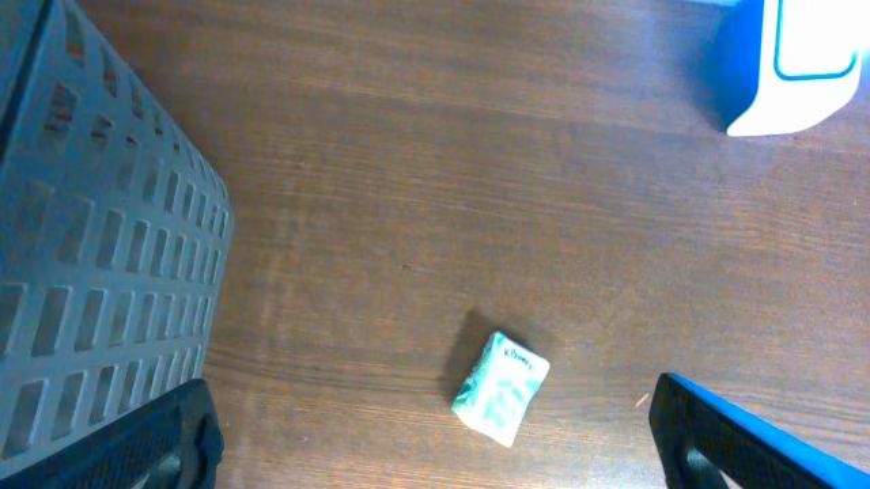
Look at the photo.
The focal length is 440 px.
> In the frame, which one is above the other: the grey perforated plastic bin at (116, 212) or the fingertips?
the grey perforated plastic bin at (116, 212)
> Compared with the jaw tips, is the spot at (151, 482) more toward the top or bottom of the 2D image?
bottom
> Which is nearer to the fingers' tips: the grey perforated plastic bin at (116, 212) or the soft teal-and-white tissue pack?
the grey perforated plastic bin
